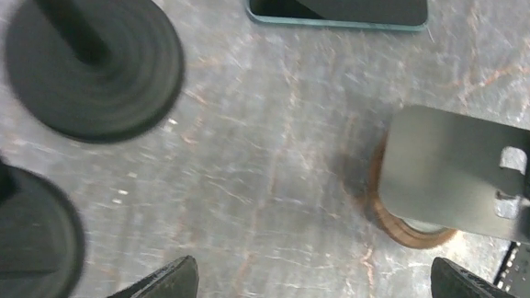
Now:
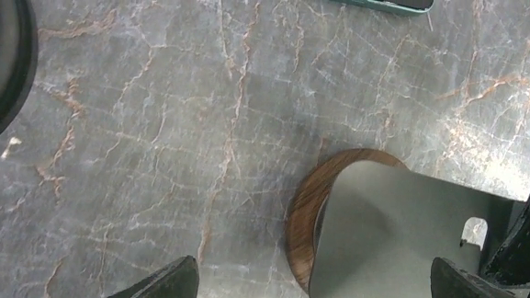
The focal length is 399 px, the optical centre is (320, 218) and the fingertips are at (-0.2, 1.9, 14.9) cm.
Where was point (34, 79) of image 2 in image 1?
[183, 89]
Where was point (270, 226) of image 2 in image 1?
[316, 175]
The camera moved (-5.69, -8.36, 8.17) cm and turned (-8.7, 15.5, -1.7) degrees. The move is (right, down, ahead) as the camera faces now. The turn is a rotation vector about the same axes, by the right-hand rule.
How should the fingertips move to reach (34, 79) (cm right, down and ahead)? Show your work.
Match in image 1: (183, 89)
Lens distortion: small
With the camera's turn undone = (183, 89) rotated by (8.7, -15.5, 1.7) degrees = (36, -16)
Disparity in y = -16 - 79 = -95 px
Pixels from centre = -16 - 218 = -234 px
Depth = (focal length * move down - pixels from centre * move ahead) / disparity = (399 * (-8.36) - (-234) * 8.17) / (-95) = (-3335.64 - (-1911.78)) / (-95) = -1423.86 / (-95) = 15.0 cm
Right of the camera ≈ -10.9 cm
Down from the camera ≈ -5.3 cm
Offset = (right, down, depth) - fingertips = (-10.9, -5.3, 15.0) - (-0.2, 1.9, 14.9) = (-10.7, -7.2, 0.1) cm
Between the fingers? no
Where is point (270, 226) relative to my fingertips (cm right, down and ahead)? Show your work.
Match in image 1: (316, 175)
Lens distortion: small
With the camera's turn undone = (316, 175) rotated by (8.7, -15.5, 1.7) degrees = (205, 107)
Disparity in y = 107 - 226 = -119 px
Pixels from centre = 107 - 218 = -111 px
Depth = (focal length * move down - pixels from centre * move ahead) / disparity = (399 * (-8.36) - (-111) * 8.17) / (-119) = (-3335.64 - (-906.87)) / (-119) = -2428.77 / (-119) = 20.4 cm
Right of the camera = (x - centre x) * depth / focal length = (270 - 320) * 20.4 / 399 = -2.6 cm
Down from the camera = (y - centre y) * depth / focal length = (226 - 218) * 20.4 / 399 = 0.4 cm
Offset = (right, down, depth) - fingertips = (-2.6, 0.4, 20.4) - (-0.2, 1.9, 14.9) = (-2.4, -1.5, 5.5) cm
Between the fingers? no
